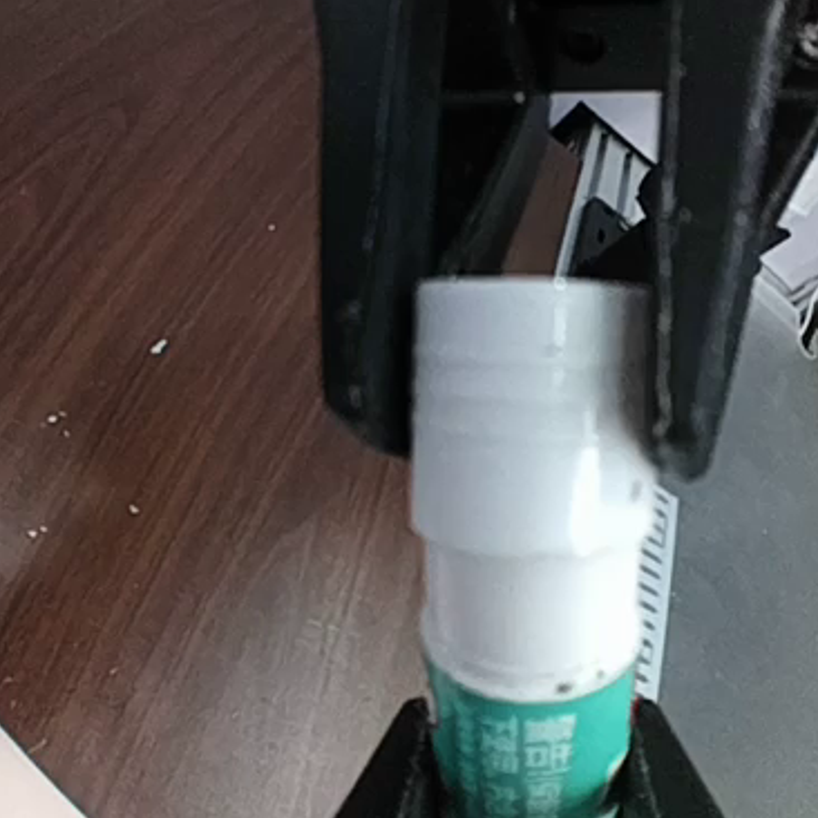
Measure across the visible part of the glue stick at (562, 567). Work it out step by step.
Actual span ≈ 1.8 cm
Opposite edges: (425, 567), (638, 567)
Span in the image = 638 − 425 = 213 px
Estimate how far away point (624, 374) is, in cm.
5.8
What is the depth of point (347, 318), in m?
0.06
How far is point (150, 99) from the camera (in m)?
0.37
